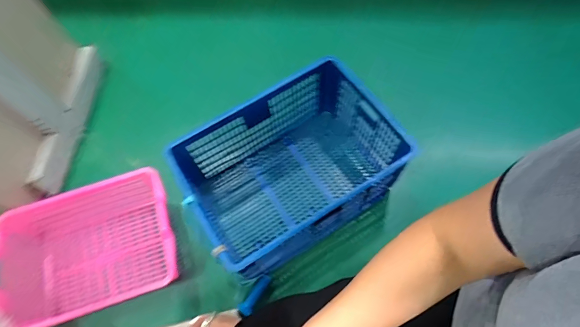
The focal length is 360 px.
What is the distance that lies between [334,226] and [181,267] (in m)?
0.49

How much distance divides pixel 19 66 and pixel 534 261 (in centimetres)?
134.7

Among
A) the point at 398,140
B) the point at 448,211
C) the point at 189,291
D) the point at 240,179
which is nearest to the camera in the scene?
the point at 448,211

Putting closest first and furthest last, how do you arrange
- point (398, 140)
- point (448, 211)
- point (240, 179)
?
1. point (448, 211)
2. point (398, 140)
3. point (240, 179)

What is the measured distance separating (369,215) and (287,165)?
1.048ft

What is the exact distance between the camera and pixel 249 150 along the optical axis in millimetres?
1223

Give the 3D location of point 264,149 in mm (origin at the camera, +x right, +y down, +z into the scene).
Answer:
(-87, -47, 1239)

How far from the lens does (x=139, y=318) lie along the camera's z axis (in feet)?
3.47

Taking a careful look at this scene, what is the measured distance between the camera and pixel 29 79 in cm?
111.8

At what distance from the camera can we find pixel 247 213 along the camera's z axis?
1.18 meters

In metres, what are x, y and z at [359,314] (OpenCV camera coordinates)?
(0.067, 0.145, 0.345)

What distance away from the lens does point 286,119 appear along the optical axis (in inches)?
47.02

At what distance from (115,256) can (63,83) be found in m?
0.60

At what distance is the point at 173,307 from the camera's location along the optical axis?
108.5 centimetres

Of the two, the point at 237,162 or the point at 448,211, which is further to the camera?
the point at 237,162

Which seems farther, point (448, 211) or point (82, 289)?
point (82, 289)

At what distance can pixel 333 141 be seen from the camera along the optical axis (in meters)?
1.23

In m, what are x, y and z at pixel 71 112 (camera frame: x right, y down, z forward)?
(-0.749, -0.174, 1.230)

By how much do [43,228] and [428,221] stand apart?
114.4 cm

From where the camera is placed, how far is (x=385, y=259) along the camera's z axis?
369 mm

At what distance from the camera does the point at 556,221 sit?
240 millimetres

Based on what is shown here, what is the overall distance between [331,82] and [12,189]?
110.8 cm

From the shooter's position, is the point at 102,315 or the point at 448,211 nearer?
the point at 448,211
